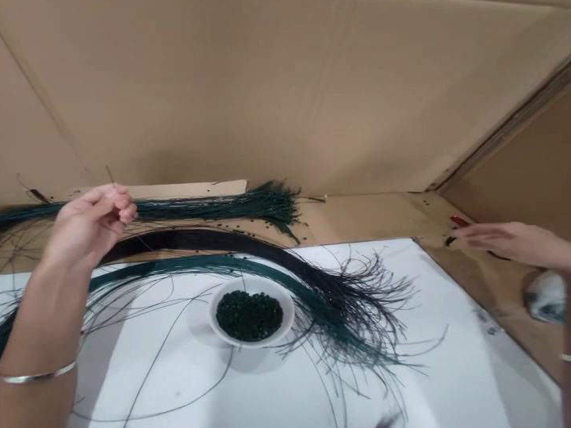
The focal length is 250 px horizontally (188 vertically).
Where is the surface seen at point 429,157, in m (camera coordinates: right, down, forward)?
(0.313, -0.166, 0.598)

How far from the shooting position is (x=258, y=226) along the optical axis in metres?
0.52

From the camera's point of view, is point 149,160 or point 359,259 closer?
point 149,160

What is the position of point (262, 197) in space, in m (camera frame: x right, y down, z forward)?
(-0.050, -0.045, 0.529)

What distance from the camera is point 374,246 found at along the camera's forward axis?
54.9 centimetres

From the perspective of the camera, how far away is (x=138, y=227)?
0.47m

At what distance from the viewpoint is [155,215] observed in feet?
1.60

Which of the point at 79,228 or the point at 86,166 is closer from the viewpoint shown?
the point at 79,228

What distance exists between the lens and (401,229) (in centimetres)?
59.8

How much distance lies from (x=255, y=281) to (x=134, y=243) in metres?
0.24

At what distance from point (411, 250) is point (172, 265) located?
0.47 m

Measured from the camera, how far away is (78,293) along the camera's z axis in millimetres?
235

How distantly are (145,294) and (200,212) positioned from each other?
8.71 inches

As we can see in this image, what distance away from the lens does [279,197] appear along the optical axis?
538mm

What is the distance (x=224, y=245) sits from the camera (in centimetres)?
46.9

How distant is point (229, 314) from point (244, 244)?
0.538 feet

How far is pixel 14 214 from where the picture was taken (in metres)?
0.42

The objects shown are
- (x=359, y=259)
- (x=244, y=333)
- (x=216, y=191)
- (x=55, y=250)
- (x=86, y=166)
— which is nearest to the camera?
(x=55, y=250)

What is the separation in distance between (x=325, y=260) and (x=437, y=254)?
0.24 metres

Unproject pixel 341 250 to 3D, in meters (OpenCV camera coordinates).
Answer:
(0.107, 0.095, 0.524)

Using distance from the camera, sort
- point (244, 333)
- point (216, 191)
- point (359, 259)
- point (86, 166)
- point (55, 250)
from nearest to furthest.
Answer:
point (55, 250) < point (244, 333) < point (86, 166) < point (359, 259) < point (216, 191)

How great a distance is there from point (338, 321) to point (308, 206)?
0.31 meters

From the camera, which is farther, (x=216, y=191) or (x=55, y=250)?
(x=216, y=191)
